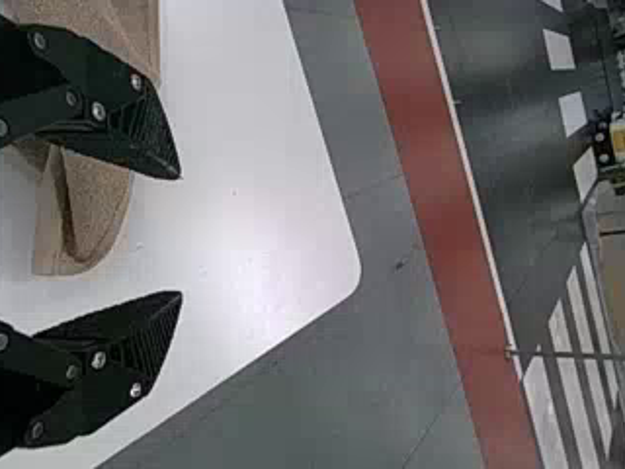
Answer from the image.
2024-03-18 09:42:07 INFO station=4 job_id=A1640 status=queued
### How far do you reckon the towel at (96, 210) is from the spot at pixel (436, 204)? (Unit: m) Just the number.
2.38

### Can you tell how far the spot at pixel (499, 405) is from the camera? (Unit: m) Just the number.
2.78

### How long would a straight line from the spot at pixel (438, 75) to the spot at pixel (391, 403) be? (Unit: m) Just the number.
2.08

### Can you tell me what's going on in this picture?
A black gripper is open over a white surface with a tan, cloth-like item on it, and beyond it is a grey floor with a red stripe and white markings.

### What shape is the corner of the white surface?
Rounded

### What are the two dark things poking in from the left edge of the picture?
Gripper jaws

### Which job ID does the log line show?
A1640

